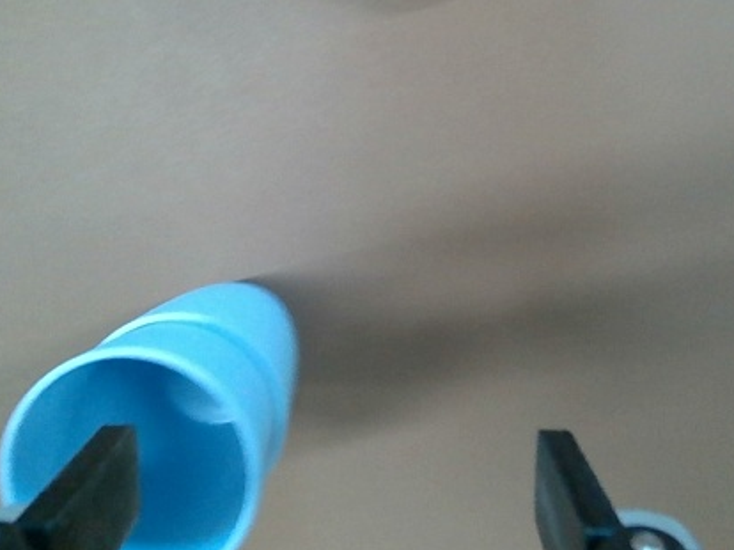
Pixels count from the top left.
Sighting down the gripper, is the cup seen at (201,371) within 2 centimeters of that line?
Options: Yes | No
No
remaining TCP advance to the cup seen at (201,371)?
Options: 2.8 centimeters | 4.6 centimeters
4.6 centimeters
